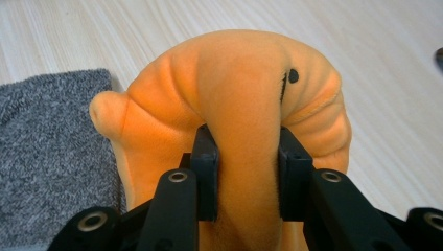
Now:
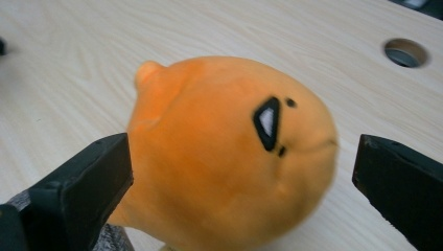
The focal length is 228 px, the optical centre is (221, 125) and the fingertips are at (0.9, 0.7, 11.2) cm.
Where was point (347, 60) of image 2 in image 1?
[394, 54]
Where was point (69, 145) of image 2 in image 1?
[92, 48]
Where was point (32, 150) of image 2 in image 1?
[55, 40]
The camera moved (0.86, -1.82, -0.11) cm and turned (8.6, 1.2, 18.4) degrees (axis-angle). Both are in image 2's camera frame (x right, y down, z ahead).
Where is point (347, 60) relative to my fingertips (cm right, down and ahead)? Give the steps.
Same point in image 1: (394, 54)
Lens distortion: small
Without the rotation = (394, 54) rotated by (-8.6, -1.2, -18.4) degrees = (355, 44)
Parallax in y = 44 − 60 = -16 px
Pixels from centre = 44 − 125 = -81 px
Depth = (focal length × move down − pixels from centre × move ahead) / parallax = (228 × (-1.82) − (-81) × (-0.11)) / (-16) = (-414.96 − 8.91) / (-16) = -423.87 / (-16) = 26.5 cm
Right of the camera ≈ 14.8 cm
Down from the camera ≈ -7.6 cm
From the fingertips = (right, down, depth) − fingertips = (14.8, -7.6, 26.5) − (0.9, 0.7, 11.2) = (13.9, -8.3, 15.3) cm
Is that point where the fingertips would close? no
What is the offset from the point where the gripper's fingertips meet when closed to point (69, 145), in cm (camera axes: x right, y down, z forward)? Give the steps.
Same point in image 1: (92, 48)
Lens distortion: small
Without the rotation = (92, 48) rotated by (-8.6, -1.2, -18.4) degrees = (77, 127)
Parallax in y = 127 − 145 = -18 px
Pixels from centre = 127 − 125 = 2 px
Depth = (focal length × move down − pixels from centre × move ahead) / parallax = (228 × (-1.82) − 2 × (-0.11)) / (-18) = (-414.96 − (-0.22)) / (-18) = -414.74 / (-18) = 23.0 cm
Right of the camera = (x − centre x) × depth / focal length = (69 − 221) × 23.0 / 228 = -15.3 cm
Down from the camera = (y − centre y) × depth / focal length = (145 − 125) × 23.0 / 228 = 2.0 cm
From the fingertips = (right, down, depth) − fingertips = (-15.3, 2.0, 23.0) − (0.9, 0.7, 11.2) = (-16.2, 1.3, 11.8) cm
Is that point where the fingertips would close? no
